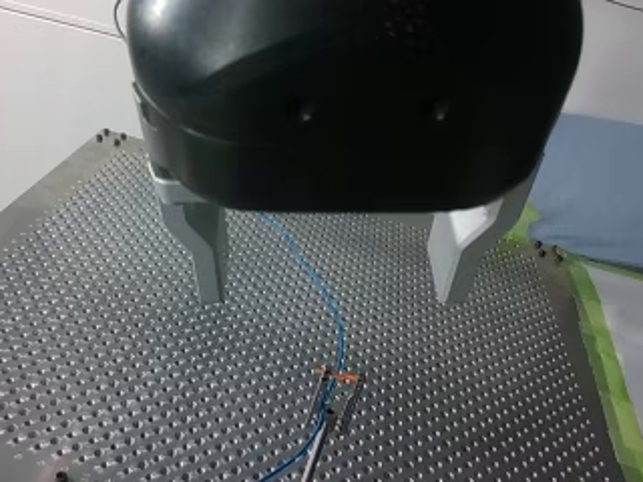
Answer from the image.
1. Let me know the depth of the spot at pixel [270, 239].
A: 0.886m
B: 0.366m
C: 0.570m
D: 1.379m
A
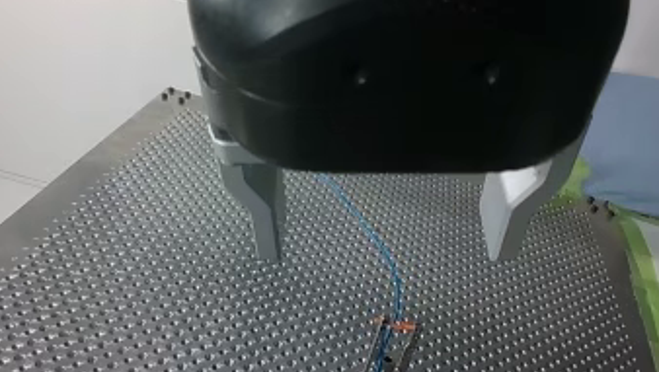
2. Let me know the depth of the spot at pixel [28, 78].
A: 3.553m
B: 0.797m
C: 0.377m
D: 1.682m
D
